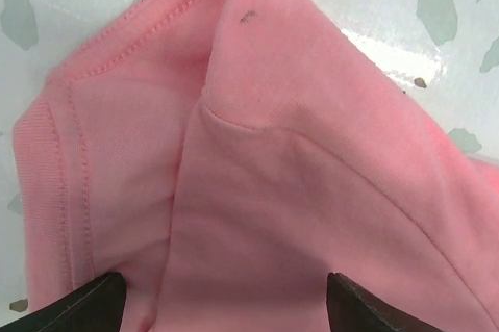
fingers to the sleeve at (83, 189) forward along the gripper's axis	1.1 centimetres
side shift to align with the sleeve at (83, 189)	4.4 centimetres to the left
